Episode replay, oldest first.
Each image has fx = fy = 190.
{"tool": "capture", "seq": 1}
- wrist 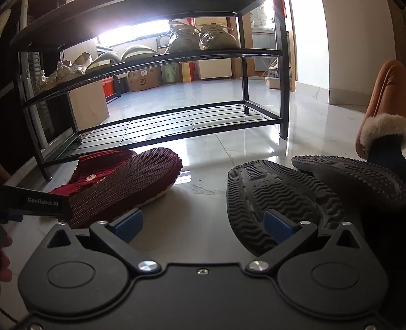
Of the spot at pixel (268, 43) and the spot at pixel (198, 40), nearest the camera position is the spot at pixel (198, 40).
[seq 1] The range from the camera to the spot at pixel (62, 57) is 52.3 cm.
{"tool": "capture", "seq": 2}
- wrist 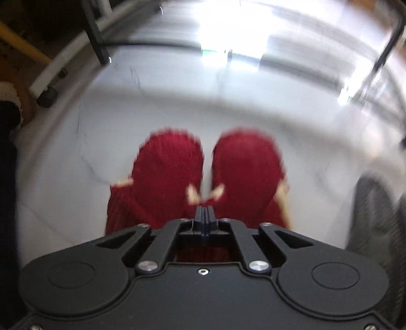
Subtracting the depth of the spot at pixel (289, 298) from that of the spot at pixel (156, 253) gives 2.3 cm.
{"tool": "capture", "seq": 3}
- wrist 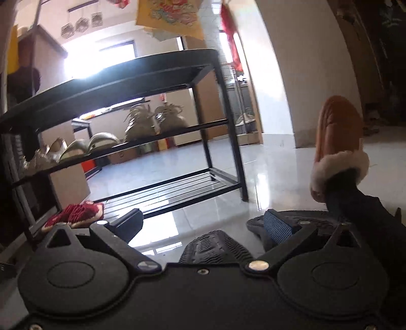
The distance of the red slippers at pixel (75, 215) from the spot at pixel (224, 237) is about 45.6 cm.
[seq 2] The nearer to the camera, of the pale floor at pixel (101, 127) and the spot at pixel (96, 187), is the spot at pixel (96, 187).
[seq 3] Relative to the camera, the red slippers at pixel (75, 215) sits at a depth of 47.9 cm.
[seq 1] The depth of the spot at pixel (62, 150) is 54.3 cm.
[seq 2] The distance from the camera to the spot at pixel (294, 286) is 4.4 cm.
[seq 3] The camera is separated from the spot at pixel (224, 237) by 33.0 cm.
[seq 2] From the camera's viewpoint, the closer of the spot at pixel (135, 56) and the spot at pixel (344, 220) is the spot at pixel (344, 220).
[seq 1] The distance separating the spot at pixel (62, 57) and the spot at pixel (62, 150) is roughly 40.4 cm.
